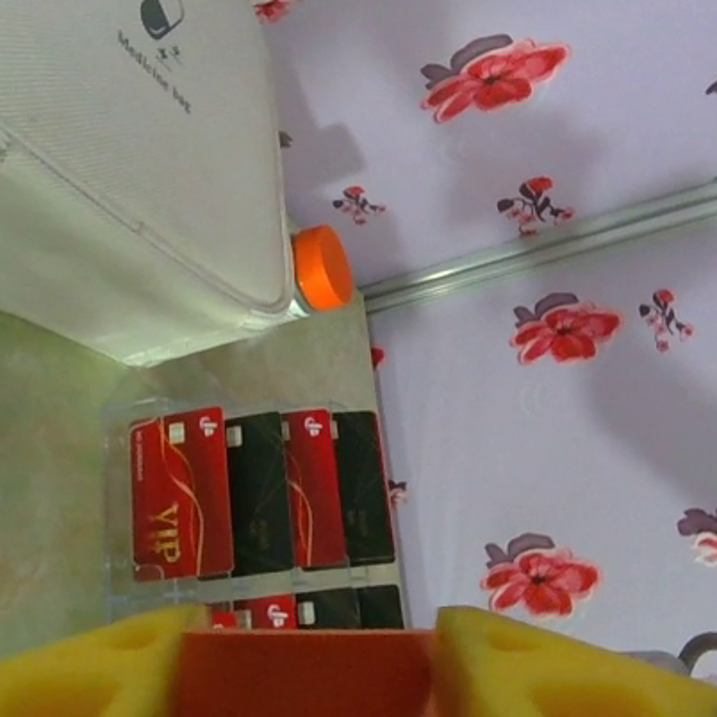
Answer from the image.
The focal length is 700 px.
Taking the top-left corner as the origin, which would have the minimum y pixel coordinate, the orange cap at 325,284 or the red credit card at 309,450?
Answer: the orange cap
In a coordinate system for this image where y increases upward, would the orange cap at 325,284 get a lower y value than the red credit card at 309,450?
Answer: no
